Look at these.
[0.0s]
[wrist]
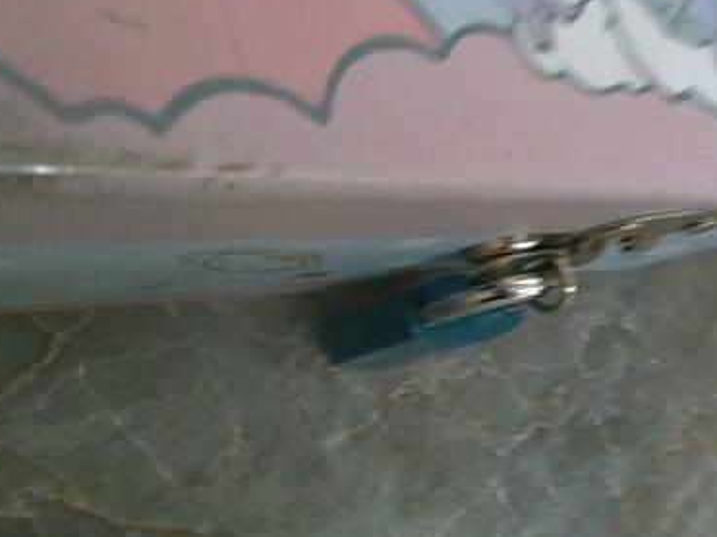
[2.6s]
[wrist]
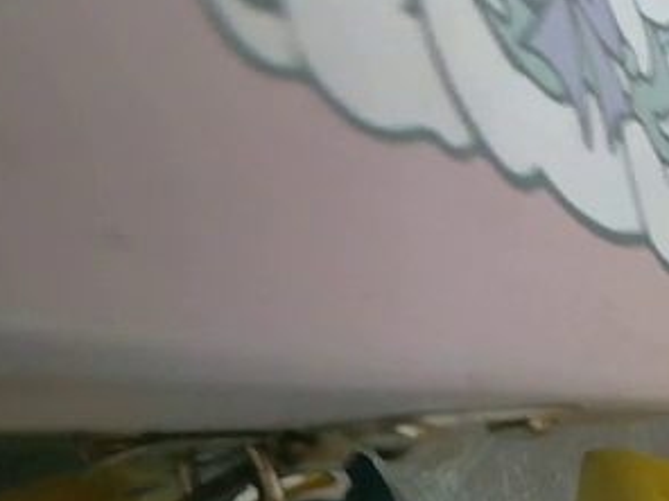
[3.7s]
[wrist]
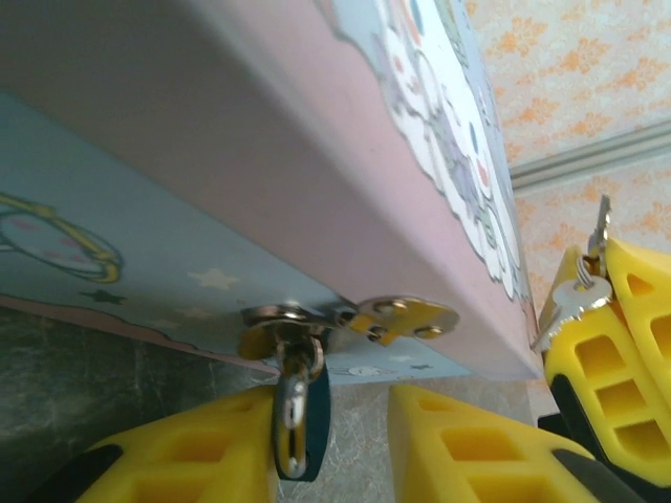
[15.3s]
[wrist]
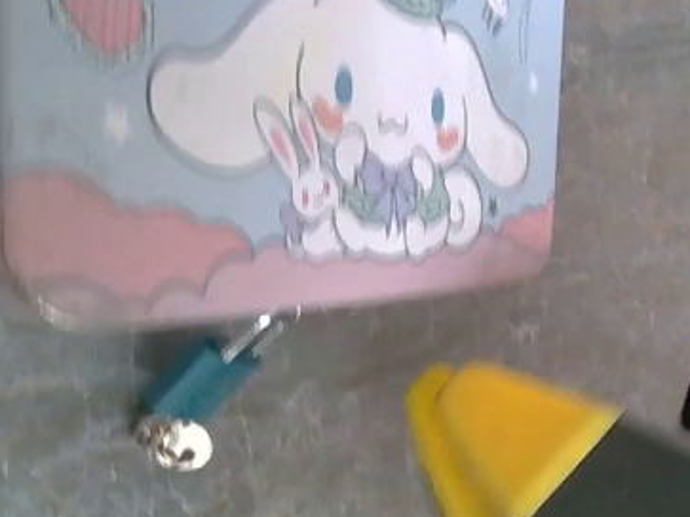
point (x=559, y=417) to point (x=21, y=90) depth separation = 2.4 in
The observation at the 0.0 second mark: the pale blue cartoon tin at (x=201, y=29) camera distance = 2.0 in
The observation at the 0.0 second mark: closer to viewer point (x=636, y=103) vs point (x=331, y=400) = point (x=636, y=103)
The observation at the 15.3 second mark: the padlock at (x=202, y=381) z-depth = 7.8 in
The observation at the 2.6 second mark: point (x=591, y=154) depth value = 2.5 in
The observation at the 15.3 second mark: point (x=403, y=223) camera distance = 6.9 in
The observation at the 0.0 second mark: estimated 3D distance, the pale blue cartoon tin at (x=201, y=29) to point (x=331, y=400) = 3.6 in
